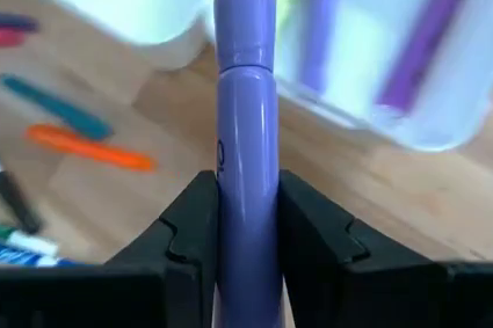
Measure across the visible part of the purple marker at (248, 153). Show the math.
Real span ≈ 1.5 cm
Edge pixels: (217, 154), (277, 153)
Apparent span = √((277 - 217)² + (154 - 153)²) = 60 px
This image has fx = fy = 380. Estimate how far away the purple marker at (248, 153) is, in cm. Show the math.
Distance from the camera = focal length · real span / apparent span = 380 · 1.5 / 60 = 9.5 cm
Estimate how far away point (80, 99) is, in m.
0.26
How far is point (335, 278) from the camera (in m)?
0.06
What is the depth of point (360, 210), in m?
0.25
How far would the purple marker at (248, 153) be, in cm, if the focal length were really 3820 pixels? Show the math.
Distance from the camera = focal length · real span / apparent span = 3820 · 1.5 / 60 = 95.5 cm
